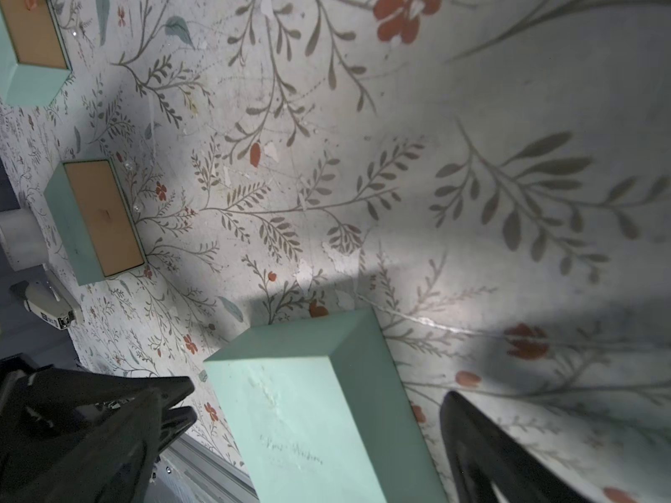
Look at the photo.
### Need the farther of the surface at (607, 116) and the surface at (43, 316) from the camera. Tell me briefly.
The farther one is the surface at (43, 316).

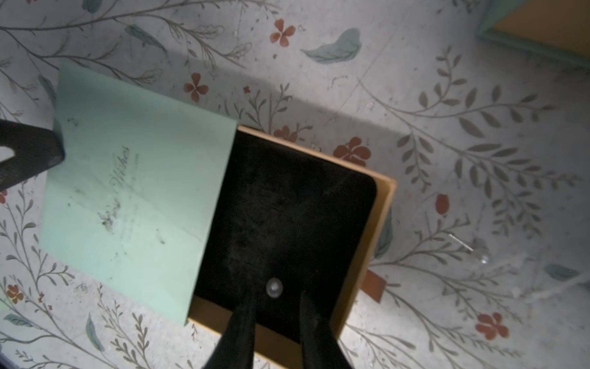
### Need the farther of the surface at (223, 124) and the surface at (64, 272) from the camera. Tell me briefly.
The farther one is the surface at (64, 272).

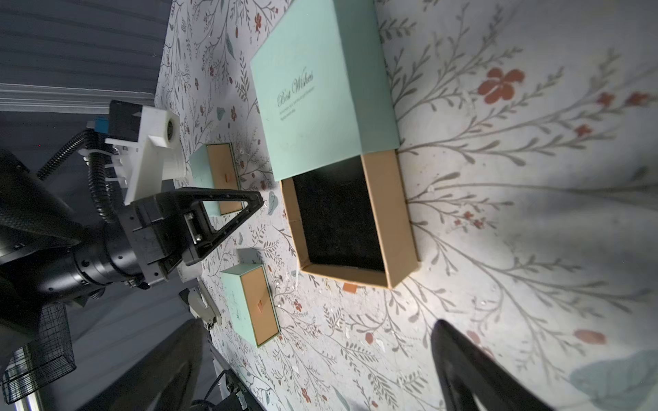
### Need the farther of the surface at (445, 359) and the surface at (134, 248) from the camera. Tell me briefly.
The farther one is the surface at (134, 248).

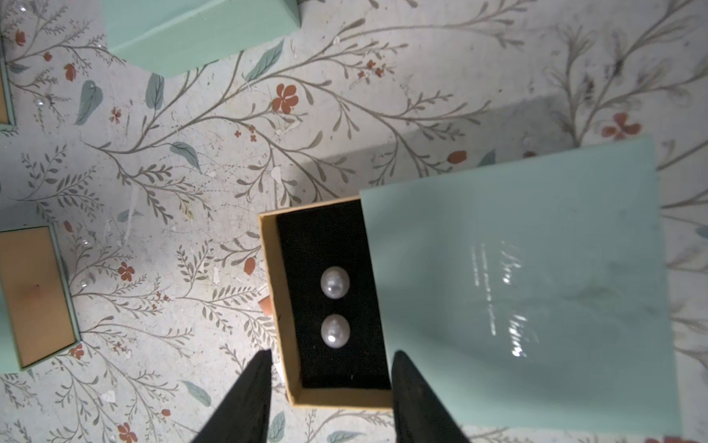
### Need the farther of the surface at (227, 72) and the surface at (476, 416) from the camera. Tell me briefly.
The farther one is the surface at (227, 72).

